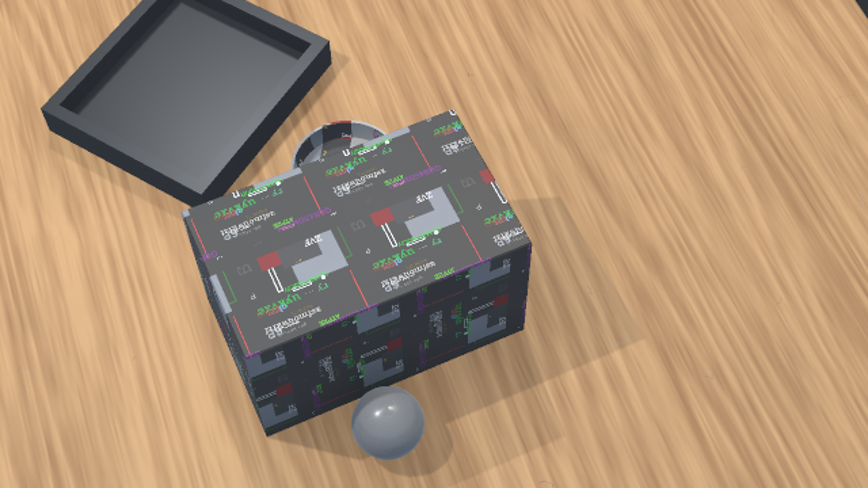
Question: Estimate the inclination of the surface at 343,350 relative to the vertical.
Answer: 0 degrees.

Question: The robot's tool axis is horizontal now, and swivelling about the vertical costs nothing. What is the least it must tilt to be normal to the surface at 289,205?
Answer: 90 degrees.

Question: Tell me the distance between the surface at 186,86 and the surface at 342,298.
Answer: 25 centimetres.

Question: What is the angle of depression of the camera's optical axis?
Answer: 59 degrees.

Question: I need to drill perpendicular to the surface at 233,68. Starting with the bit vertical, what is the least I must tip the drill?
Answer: 0 degrees.

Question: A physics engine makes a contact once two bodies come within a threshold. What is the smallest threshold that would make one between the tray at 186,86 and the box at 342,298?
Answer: 6 centimetres.

